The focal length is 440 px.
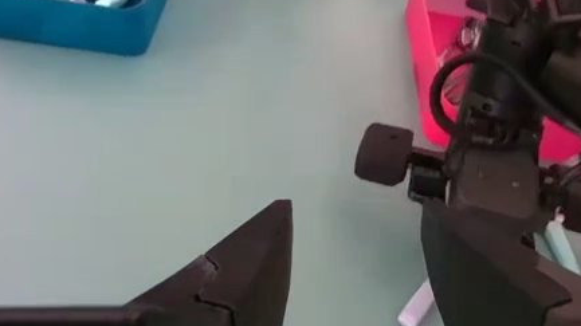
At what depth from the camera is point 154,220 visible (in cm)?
36.4

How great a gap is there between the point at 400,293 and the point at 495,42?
210 mm

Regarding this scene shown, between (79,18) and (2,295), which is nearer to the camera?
(2,295)

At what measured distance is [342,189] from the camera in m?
0.401

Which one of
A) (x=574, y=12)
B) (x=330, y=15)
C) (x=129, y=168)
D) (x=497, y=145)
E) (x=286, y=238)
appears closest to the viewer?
(x=286, y=238)

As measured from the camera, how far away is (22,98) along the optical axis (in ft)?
1.356

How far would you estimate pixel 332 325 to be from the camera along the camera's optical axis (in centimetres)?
33.4

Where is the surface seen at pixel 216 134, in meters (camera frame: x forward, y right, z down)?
(0.417, -0.069, -0.027)

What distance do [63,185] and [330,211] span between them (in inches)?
8.86

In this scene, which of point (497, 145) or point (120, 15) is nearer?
point (497, 145)

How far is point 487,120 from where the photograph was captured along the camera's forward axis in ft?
0.896

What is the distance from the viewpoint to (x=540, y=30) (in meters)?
0.225

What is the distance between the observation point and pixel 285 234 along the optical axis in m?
0.090

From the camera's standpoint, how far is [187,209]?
37.2cm

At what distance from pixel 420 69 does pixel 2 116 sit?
41.3 centimetres

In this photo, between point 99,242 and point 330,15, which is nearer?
point 99,242

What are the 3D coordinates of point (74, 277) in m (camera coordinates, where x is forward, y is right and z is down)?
(0.334, -0.158, 0.084)

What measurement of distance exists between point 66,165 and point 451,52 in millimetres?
435

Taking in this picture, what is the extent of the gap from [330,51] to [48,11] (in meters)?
0.286

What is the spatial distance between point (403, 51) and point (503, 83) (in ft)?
0.901

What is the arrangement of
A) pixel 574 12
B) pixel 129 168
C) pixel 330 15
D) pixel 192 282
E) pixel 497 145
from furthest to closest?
pixel 330 15
pixel 129 168
pixel 497 145
pixel 574 12
pixel 192 282

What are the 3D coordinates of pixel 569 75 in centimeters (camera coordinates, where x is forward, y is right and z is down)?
(21.4, 14.6, -4.5)

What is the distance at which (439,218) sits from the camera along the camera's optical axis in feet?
0.301
